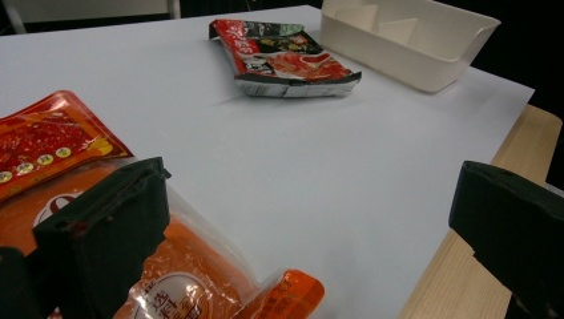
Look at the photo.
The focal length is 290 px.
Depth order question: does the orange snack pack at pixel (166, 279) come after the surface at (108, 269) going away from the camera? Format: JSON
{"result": true}
